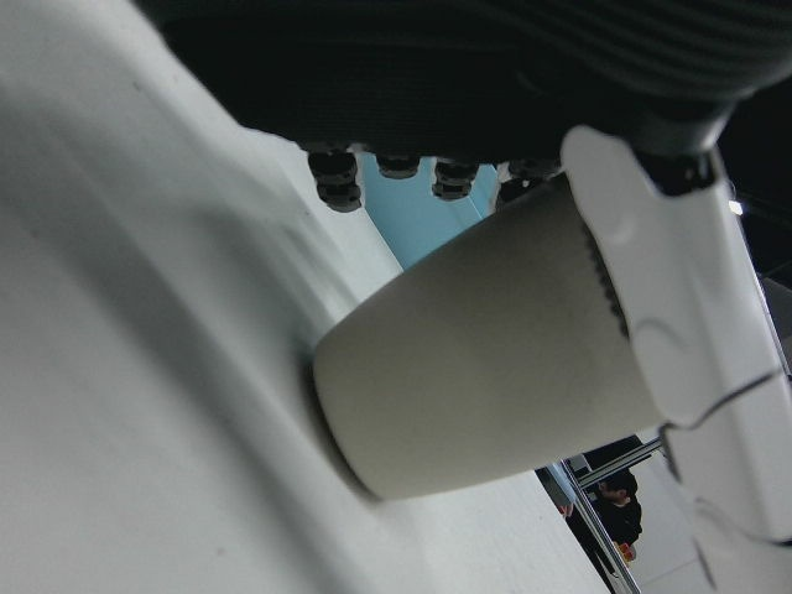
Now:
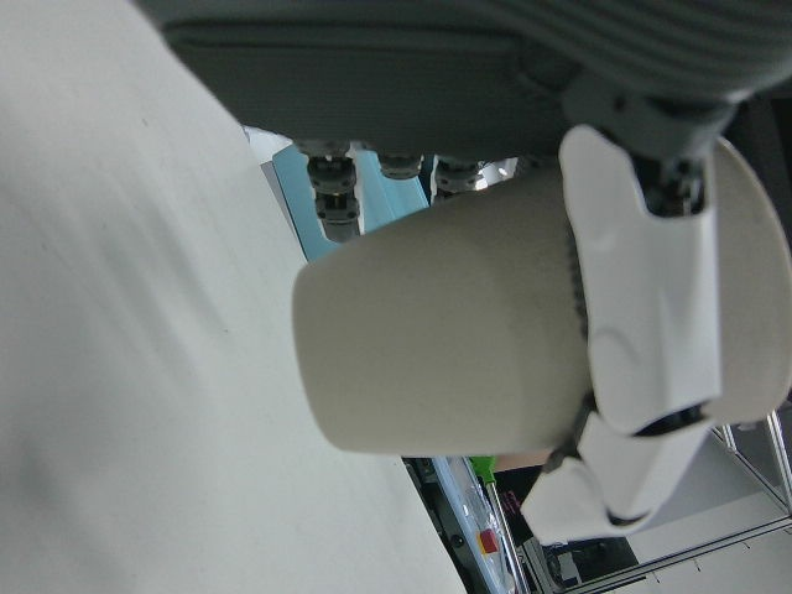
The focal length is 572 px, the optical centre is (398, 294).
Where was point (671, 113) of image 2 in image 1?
on the gripper
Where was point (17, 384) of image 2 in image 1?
[162, 229]
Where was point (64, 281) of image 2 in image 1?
[160, 127]
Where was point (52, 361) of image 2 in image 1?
[183, 211]
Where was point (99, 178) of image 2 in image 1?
[146, 26]
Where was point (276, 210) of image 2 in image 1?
hidden
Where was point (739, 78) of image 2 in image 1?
on the gripper
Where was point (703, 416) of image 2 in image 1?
on the gripper
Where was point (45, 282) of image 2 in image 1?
[143, 123]
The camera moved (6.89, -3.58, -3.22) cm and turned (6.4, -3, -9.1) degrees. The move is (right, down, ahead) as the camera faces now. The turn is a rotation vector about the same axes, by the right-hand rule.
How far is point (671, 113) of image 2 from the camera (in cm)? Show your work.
In image 1: it moves with the camera, so can't triangulate
Depth by eye ≈ 6.8 cm
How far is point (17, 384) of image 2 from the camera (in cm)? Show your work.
In image 1: (162, 229)
Lens distortion: small
With the camera's turn undone = (162, 229) rotated by (-6.4, 3, 9.1) degrees = (206, 261)
Parallax in x = 206 - 17 = 189 px
Pixels from centre = 206 - 398 = -192 px
Depth = (focal length * move right - pixels from centre * move ahead) / parallax = (572 * 6.89 - (-192) * (-3.22)) / 189 = (3941.08 - 618.24) / 189 = 3322.84 / 189 = 17.6 cm
